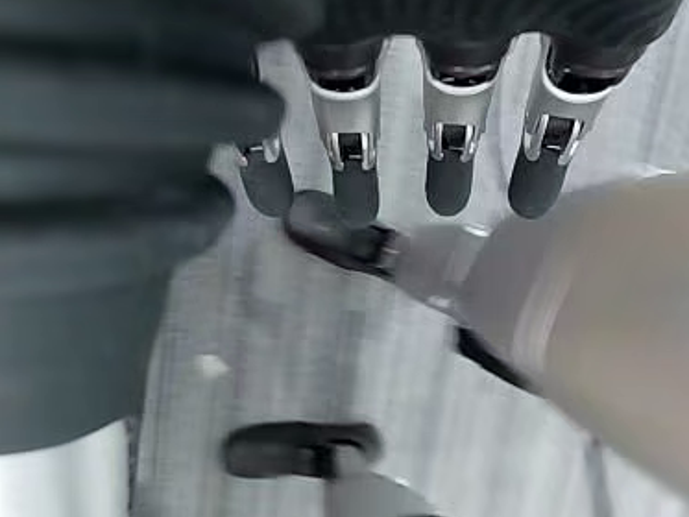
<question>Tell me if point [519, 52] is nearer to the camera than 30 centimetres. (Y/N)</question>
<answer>N.</answer>
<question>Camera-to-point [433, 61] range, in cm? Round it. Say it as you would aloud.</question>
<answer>Fifteen centimetres.</answer>
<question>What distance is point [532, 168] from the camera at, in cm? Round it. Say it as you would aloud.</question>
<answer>Seventeen centimetres.</answer>
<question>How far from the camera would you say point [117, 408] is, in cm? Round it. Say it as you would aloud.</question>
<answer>Nine centimetres.</answer>
